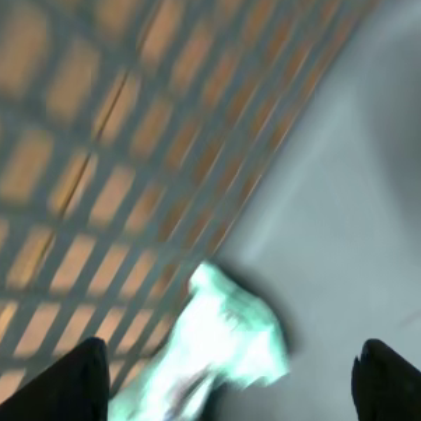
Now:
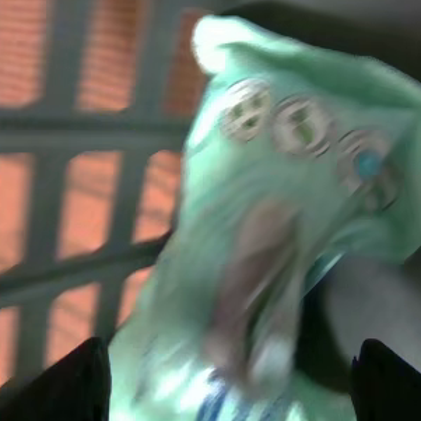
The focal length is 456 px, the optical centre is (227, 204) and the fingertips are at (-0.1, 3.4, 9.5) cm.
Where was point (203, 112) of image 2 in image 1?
[188, 307]
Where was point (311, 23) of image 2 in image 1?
[241, 278]
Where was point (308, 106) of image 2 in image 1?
[232, 314]
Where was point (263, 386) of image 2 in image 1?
out of view
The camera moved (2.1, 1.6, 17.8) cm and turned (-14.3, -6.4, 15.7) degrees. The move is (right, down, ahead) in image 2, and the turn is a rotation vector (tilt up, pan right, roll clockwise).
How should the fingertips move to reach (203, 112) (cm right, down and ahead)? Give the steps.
Match in image 1: (188, 307)
Lens distortion: small
Without the rotation = (188, 307) rotated by (14.3, 6.4, -15.7) degrees = (252, 192)
Parallax in y = 192 - 112 = 80 px
Pixels from centre = 192 - 204 = -12 px
Depth = (focal length · move down - pixels from centre · move ahead) / parallax = (456 · 1.6 - (-12) · 17.8) / 80 = (729.6 - (-213.6)) / 80 = 943.2 / 80 = 11.8 cm
Right of the camera = (x - centre x) · depth / focal length = (203 - 227) · 11.8 / 456 = -0.6 cm
Down from the camera = (y - centre y) · depth / focal length = (112 - 204) · 11.8 / 456 = -2.4 cm
From the fingertips = (right, down, depth) - fingertips = (-0.6, -2.4, 11.8) - (-0.1, 3.4, 9.5) = (-0.5, -5.8, 2.3) cm
Would the fingertips close on that exact spot? no
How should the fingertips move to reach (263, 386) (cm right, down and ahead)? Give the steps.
Match in image 1: out of view, so can't triangulate
Depth by eye ≈ 10.5 cm
Right of the camera = (x - centre x) · depth / focal length = (263 - 227) · 10.5 / 456 = 0.8 cm
Down from the camera = (y - centre y) · depth / focal length = (386 - 204) · 10.5 / 456 = 4.2 cm
From the fingertips = (right, down, depth) - fingertips = (0.8, 4.2, 10.5) - (-0.1, 3.4, 9.5) = (0.9, 0.8, 1.0) cm
Would the fingertips close on that exact spot? maybe
